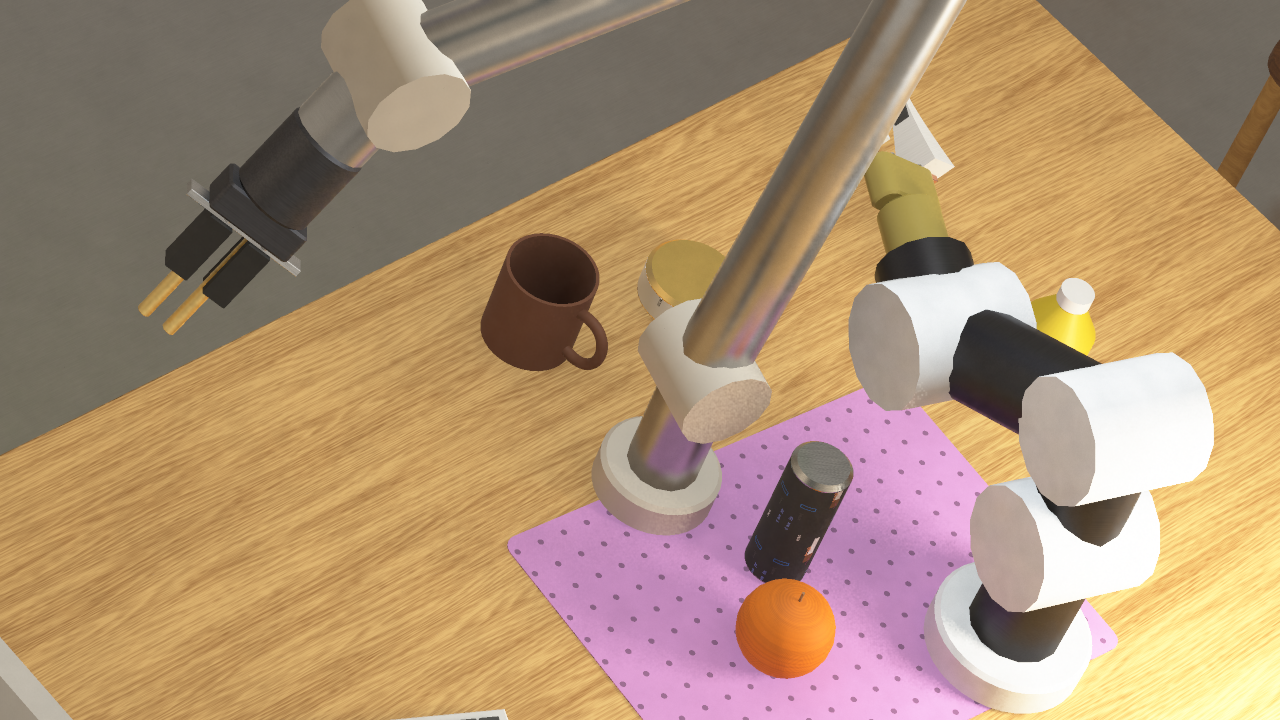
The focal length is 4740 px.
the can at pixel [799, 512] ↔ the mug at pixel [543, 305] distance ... 1 ft
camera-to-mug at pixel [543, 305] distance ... 13 ft
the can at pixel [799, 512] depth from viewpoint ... 13 ft
